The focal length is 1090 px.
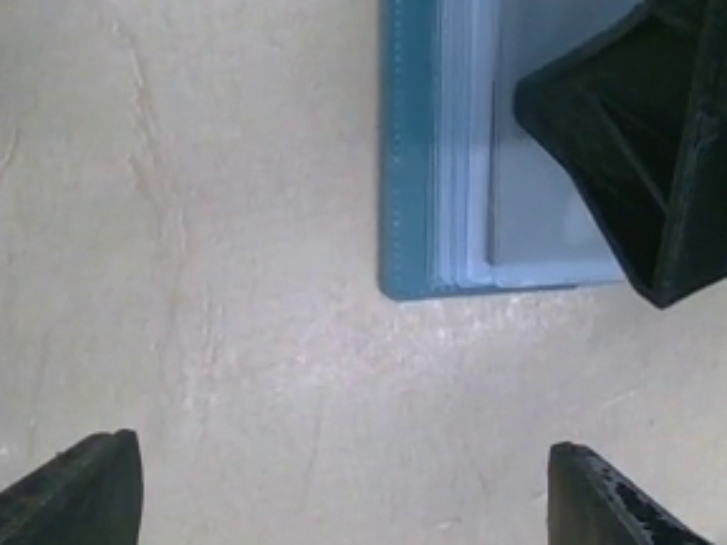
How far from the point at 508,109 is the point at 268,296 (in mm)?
82

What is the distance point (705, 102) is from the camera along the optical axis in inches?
7.85

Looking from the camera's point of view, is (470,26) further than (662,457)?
No

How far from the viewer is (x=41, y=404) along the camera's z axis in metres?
0.284

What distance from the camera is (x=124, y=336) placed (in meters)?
0.287

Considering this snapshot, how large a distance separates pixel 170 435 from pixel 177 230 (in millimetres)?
56

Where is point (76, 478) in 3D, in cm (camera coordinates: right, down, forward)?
(-3.2, 2.3, 12.1)

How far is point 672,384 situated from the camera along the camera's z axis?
1.105 feet

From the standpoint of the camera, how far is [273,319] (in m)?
0.297

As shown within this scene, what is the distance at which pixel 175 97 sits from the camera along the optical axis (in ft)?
0.908

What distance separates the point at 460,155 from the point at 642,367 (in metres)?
0.095

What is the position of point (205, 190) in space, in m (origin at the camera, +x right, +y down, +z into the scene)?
(-0.041, -0.021, 0.284)

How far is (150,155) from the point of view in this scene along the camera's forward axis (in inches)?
10.94

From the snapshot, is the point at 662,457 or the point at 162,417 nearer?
the point at 162,417

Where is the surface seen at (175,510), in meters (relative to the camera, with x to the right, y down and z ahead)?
(-0.052, 0.066, 0.301)

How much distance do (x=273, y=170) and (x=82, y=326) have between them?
0.064 meters

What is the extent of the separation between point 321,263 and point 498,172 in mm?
54

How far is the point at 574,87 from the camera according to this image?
0.260 meters

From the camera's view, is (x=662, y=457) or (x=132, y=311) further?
(x=662, y=457)

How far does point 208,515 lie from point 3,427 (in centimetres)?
6.1

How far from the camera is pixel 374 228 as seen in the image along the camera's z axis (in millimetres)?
299
